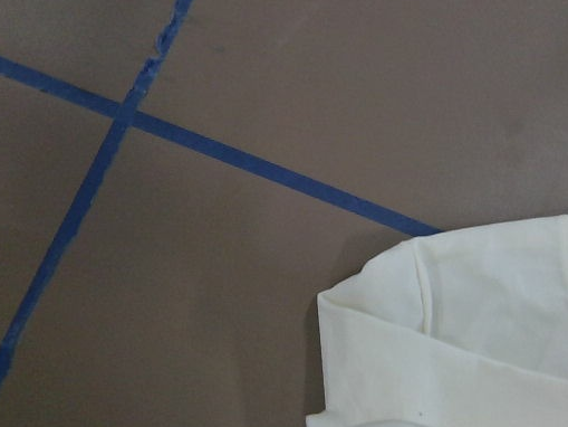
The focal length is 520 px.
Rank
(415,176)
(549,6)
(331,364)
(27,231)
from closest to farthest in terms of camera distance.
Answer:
(331,364) < (27,231) < (415,176) < (549,6)

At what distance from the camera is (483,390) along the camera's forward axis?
0.895ft

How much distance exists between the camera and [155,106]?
308mm

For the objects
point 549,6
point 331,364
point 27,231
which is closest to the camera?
point 331,364

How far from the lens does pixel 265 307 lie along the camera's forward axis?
0.284 meters

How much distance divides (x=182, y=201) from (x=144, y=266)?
0.041 meters

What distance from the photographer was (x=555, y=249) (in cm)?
29.9

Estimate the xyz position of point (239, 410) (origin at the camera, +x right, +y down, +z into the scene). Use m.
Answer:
(-0.023, 0.102, 0.270)

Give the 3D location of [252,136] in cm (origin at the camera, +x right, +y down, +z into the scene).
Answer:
(-1.8, -4.5, 30.7)

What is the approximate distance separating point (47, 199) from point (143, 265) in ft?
0.209

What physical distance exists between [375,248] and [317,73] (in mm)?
114

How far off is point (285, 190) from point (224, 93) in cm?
6.9

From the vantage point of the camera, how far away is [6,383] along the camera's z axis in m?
0.266

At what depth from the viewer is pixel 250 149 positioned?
1.002 feet

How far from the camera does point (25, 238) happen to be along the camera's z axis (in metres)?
0.284

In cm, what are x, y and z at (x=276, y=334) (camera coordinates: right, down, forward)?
(-0.4, 6.5, 28.1)

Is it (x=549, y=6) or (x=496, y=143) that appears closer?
(x=496, y=143)

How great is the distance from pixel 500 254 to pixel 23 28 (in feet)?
1.013

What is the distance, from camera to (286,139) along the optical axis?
1.013ft

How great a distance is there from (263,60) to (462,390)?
0.221 meters

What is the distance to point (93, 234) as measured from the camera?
287mm

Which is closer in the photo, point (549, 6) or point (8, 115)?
point (8, 115)

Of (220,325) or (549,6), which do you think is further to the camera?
(549,6)
